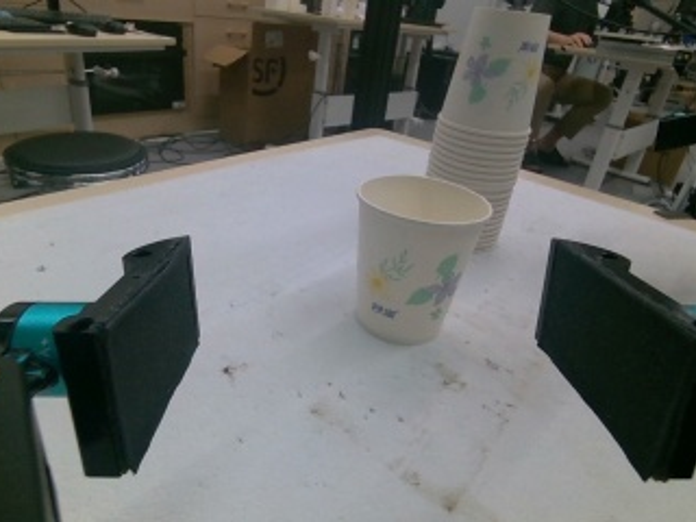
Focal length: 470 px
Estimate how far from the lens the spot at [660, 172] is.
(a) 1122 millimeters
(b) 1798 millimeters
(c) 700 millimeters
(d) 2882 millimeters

(d)

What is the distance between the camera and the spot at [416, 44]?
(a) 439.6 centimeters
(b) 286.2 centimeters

(b)

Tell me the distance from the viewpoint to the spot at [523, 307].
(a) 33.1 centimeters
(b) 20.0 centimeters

(a)

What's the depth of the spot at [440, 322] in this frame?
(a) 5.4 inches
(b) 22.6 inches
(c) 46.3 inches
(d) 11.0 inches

(d)

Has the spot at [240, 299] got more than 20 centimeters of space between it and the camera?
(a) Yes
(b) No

(a)

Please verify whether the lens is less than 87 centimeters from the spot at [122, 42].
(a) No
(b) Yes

(a)

